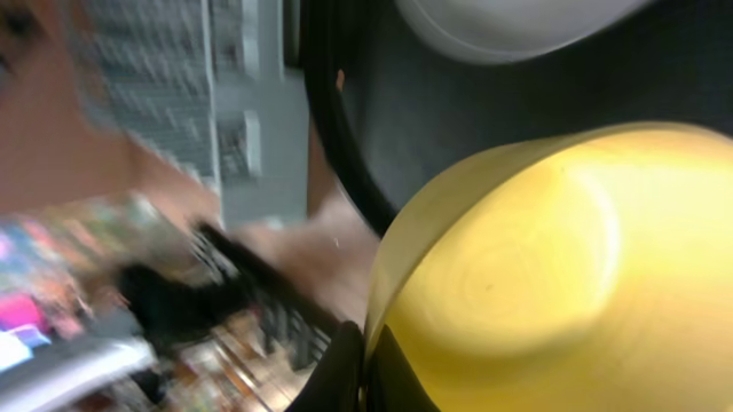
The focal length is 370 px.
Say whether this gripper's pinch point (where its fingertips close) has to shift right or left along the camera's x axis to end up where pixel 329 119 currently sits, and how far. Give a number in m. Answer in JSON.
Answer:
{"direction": "left", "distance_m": 0.032}

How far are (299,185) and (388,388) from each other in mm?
363

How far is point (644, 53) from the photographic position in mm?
192

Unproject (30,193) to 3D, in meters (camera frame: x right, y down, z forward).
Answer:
(-0.653, -0.022, 0.722)

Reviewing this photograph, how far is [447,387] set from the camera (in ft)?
0.43

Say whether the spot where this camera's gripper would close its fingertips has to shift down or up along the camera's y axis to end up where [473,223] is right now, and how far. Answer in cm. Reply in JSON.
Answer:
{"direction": "up", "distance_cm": 2.8}

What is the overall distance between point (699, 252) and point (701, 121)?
103 millimetres

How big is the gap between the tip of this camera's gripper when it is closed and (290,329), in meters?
0.41

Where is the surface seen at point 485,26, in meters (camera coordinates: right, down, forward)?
(0.080, -0.116, 0.241)

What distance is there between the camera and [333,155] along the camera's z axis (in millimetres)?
357

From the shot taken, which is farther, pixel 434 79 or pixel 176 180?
pixel 176 180

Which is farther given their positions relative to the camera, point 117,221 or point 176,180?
point 117,221

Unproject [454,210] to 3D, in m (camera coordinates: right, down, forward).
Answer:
(0.024, 0.001, 0.098)

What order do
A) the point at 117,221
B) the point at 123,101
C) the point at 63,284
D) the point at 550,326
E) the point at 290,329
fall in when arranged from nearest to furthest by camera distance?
the point at 550,326 → the point at 290,329 → the point at 123,101 → the point at 63,284 → the point at 117,221

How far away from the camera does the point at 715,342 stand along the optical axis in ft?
0.41

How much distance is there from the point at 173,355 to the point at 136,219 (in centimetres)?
230.6

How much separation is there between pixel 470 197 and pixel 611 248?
0.07 meters

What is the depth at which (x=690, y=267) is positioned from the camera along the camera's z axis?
124 mm

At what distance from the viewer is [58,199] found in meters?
0.76

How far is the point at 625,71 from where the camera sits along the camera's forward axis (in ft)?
0.66

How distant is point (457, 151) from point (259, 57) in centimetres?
19.4

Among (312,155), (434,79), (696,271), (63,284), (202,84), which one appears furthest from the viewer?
(63,284)

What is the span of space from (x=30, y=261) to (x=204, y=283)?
223.8cm

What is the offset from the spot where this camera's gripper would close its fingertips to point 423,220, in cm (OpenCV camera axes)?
(1.8, -3.0, 1.3)

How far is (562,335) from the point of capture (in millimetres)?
144

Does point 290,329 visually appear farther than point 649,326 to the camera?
Yes

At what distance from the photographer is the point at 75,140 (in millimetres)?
742
